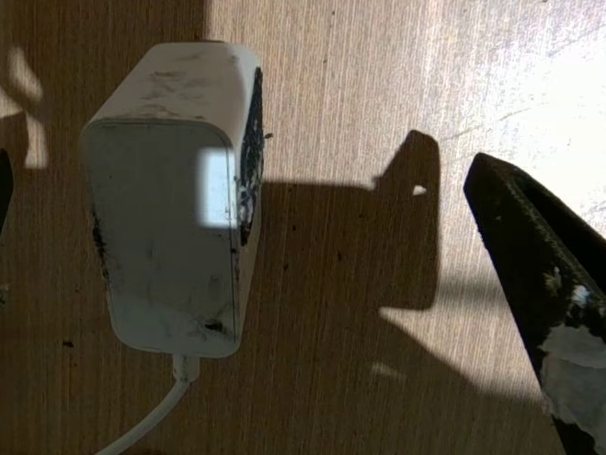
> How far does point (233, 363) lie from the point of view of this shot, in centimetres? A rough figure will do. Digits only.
19
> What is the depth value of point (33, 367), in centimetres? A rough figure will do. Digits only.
19
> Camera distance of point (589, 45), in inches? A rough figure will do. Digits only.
6
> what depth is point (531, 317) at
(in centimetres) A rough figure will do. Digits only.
11
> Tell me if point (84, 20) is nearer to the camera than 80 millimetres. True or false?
false
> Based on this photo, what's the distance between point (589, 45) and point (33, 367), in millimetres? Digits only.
192
